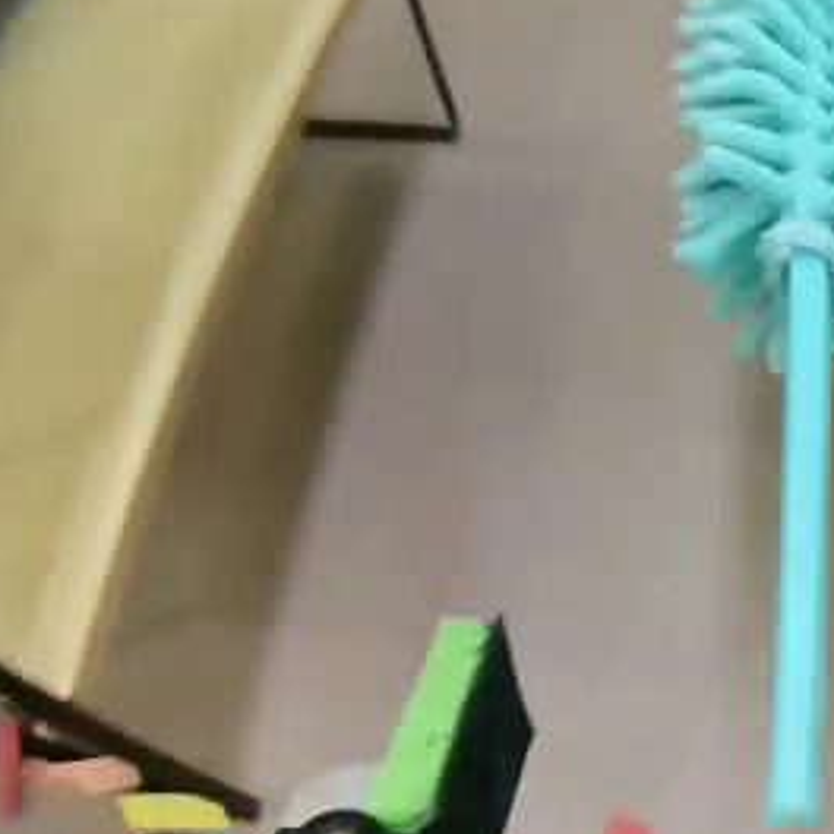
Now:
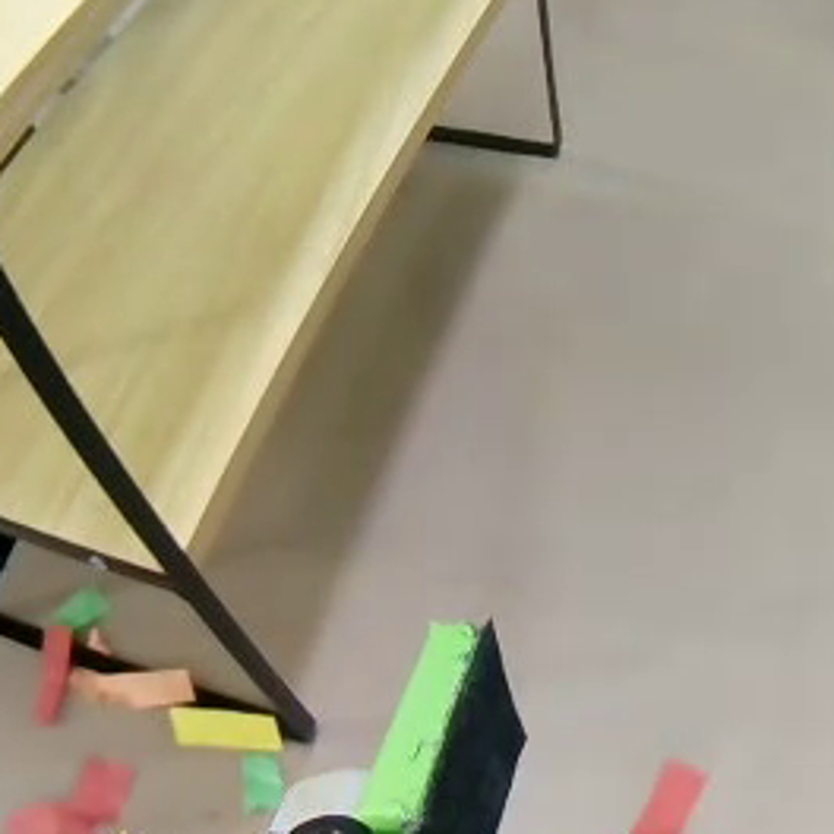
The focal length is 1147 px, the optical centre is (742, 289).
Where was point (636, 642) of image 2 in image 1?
[571, 691]
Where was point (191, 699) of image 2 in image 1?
[137, 784]
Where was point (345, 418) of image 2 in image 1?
[256, 465]
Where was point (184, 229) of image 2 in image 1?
[37, 324]
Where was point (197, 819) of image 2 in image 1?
out of view
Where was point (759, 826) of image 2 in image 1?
out of view
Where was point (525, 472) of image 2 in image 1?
[444, 510]
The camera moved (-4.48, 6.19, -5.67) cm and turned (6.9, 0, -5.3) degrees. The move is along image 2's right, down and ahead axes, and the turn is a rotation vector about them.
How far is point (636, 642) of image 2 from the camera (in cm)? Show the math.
In image 1: (571, 691)
Lens distortion: too large to triangulate
Estimated depth ~ 51.3 cm
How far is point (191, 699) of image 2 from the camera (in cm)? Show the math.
In image 1: (137, 784)
Lens distortion: too large to triangulate
Estimated depth ~ 46.8 cm
